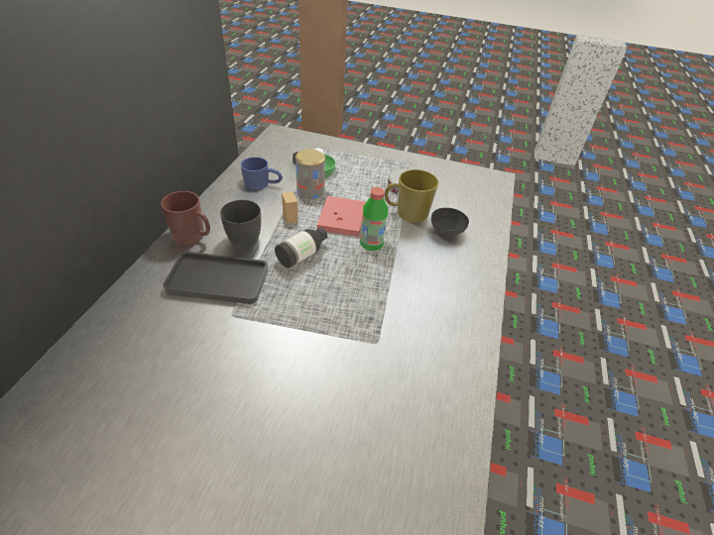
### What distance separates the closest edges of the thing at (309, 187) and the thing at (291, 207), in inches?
2.3 inches

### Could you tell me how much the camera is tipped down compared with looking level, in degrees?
44°

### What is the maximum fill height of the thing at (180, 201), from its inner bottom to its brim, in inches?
3.4 inches

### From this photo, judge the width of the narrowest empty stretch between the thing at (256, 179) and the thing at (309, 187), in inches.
1.5 inches

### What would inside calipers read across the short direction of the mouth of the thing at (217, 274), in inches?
4.1 inches

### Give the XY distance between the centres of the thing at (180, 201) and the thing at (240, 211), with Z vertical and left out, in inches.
5.1 inches

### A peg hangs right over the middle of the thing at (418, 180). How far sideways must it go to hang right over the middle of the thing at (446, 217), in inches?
4.0 inches

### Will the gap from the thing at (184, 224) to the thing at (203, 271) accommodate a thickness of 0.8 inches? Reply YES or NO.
YES

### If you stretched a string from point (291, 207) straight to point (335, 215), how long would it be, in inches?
4.4 inches

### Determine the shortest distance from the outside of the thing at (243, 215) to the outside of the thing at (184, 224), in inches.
1.0 inches

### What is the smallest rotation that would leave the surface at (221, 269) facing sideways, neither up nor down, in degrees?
90°

